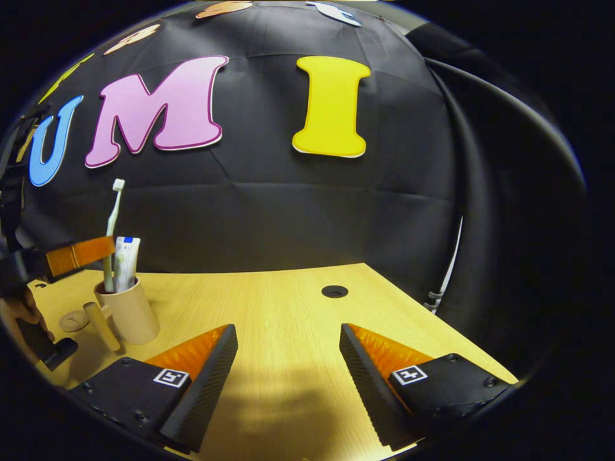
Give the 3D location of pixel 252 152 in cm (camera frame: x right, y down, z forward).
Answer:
(-11.0, -18.5, 38.6)

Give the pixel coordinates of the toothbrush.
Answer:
(111, 221)

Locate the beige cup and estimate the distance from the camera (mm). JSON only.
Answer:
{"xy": [130, 315], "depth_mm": 170}

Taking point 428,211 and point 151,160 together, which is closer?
point 151,160

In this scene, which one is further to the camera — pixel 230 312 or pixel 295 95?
pixel 295 95

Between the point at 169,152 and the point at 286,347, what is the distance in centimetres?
45.7

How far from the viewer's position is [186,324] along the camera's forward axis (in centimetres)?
23.9

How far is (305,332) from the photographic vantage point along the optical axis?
0.821ft

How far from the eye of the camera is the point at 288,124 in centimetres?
38.3

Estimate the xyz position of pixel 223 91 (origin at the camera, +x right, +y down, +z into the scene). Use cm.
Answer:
(-16.7, -34.2, 31.7)

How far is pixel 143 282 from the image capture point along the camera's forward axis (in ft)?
1.16

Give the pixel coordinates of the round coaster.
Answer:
(73, 320)

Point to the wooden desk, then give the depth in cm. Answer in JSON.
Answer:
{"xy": [271, 307], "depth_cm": 31.3}

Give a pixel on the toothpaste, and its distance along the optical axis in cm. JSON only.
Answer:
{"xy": [125, 264], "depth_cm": 20.8}

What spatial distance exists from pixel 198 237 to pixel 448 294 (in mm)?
682

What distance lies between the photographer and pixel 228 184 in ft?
1.30

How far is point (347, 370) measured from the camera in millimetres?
177

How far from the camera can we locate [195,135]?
1.104 ft

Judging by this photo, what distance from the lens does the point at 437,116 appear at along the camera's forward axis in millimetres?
436

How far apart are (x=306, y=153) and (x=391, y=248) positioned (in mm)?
362

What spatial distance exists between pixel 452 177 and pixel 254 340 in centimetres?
69.8

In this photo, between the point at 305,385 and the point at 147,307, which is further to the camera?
the point at 147,307

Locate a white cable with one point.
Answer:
(451,264)
